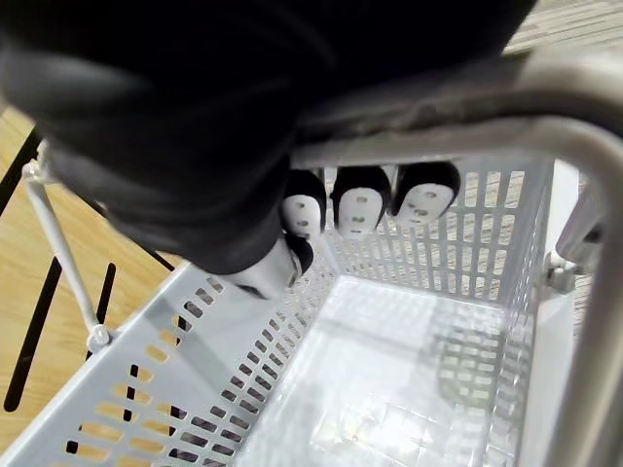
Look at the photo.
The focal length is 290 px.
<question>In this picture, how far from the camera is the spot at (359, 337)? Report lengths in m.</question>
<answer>about 0.346 m</answer>
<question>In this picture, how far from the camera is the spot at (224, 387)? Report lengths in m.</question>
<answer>about 0.274 m</answer>
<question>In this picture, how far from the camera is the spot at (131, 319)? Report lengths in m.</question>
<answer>about 0.202 m</answer>
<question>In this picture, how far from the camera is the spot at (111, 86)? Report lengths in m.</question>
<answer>about 0.043 m</answer>
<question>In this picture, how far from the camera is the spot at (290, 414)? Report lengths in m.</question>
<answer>about 0.317 m</answer>
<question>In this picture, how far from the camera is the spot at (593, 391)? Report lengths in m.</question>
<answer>about 0.049 m</answer>
